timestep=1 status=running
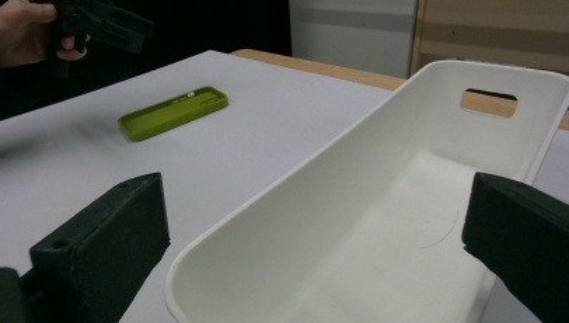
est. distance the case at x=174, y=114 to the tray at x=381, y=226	34.5 cm
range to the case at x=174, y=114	45.4 cm
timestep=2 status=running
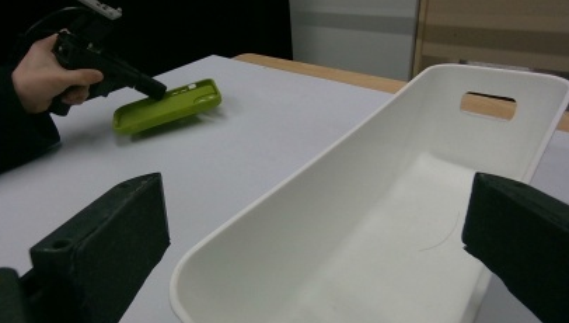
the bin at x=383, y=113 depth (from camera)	21.5 cm
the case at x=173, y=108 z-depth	44.1 cm
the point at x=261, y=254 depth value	16.2 cm
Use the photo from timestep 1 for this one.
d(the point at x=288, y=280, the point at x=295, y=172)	7.5 cm
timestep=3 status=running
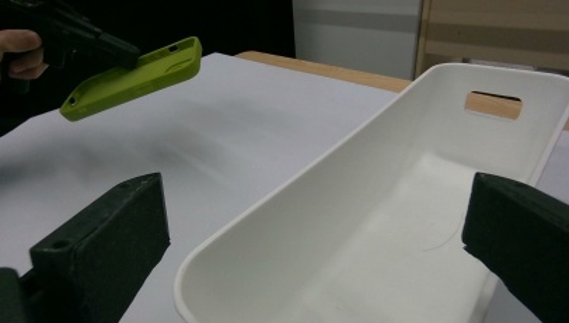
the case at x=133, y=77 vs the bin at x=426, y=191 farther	the case
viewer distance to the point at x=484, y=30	122.7 cm
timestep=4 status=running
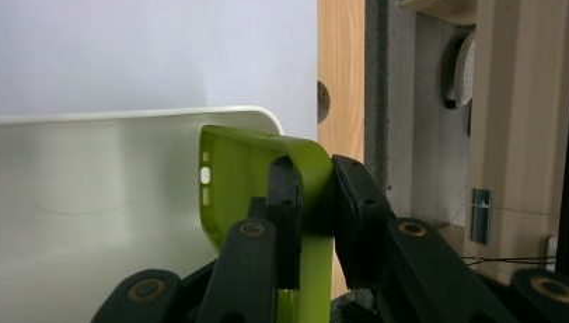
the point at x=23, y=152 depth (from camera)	18.3 cm
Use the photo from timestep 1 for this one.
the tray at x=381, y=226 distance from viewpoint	23.8 cm
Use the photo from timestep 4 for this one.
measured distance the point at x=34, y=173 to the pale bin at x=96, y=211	4.2 cm
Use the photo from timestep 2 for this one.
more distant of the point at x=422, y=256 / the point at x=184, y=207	the point at x=184, y=207
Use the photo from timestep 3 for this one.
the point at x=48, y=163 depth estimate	39.7 cm
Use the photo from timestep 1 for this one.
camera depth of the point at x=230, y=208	27.8 cm
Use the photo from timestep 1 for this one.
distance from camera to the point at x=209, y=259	13.3 cm
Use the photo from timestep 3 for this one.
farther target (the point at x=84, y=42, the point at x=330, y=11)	the point at x=330, y=11
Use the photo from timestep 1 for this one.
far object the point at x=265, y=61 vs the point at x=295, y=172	the point at x=265, y=61
